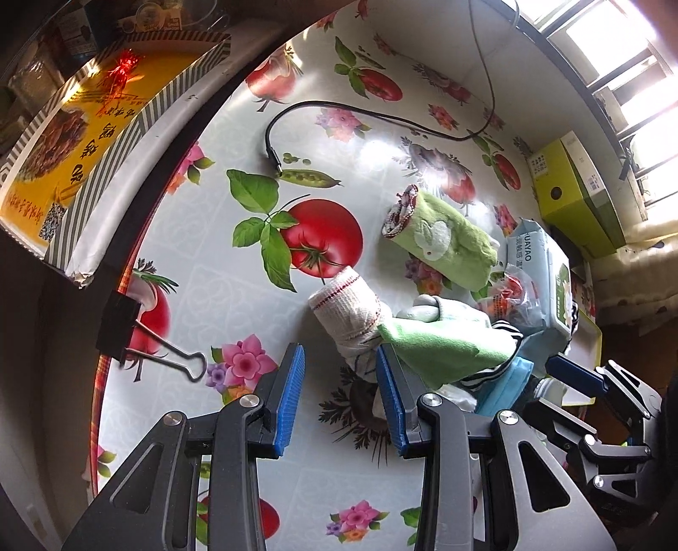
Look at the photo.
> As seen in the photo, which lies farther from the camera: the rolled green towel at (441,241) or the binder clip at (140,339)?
The rolled green towel.
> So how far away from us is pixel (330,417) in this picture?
17.9 centimeters.
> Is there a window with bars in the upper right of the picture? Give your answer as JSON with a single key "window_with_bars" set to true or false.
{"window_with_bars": true}
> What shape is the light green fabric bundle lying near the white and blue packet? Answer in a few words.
A rolled-up cylinder
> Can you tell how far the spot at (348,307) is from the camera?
16.2 centimeters.
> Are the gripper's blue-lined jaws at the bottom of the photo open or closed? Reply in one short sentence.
The gripper is open.
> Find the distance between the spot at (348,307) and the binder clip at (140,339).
15.5 centimeters.
